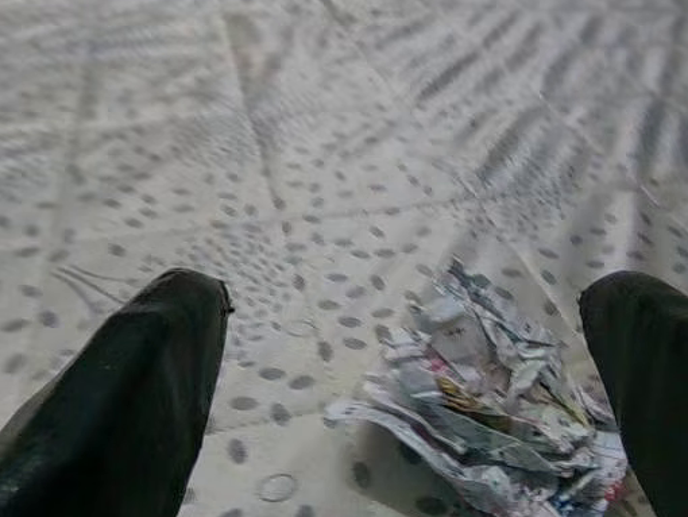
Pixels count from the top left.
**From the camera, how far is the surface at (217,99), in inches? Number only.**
13.6

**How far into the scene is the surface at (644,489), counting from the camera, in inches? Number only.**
3.2

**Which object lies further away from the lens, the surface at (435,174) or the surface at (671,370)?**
surface at (435,174)

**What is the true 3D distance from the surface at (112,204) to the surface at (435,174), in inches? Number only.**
6.3

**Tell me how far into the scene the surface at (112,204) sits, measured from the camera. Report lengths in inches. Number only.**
10.2

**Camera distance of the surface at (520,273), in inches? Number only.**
9.4

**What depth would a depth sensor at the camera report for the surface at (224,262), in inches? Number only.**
9.2

